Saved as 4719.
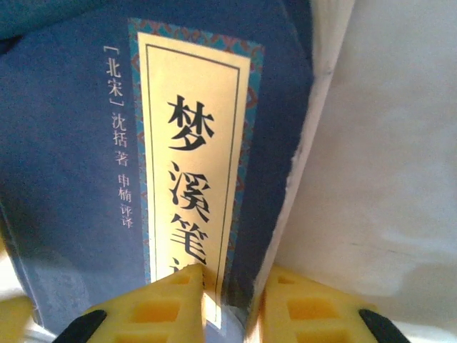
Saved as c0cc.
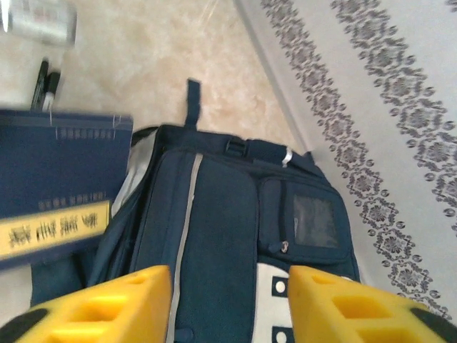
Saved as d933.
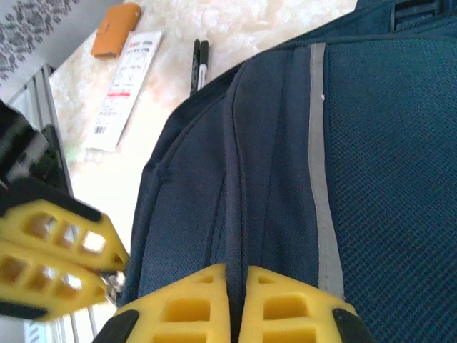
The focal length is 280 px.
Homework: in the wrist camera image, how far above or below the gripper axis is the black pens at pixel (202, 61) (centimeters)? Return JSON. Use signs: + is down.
{"down_cm": -5}
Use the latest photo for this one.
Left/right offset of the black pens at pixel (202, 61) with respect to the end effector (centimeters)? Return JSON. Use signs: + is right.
{"right_cm": -3}
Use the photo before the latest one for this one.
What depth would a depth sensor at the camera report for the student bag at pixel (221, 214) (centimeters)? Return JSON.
{"estimate_cm": 36}
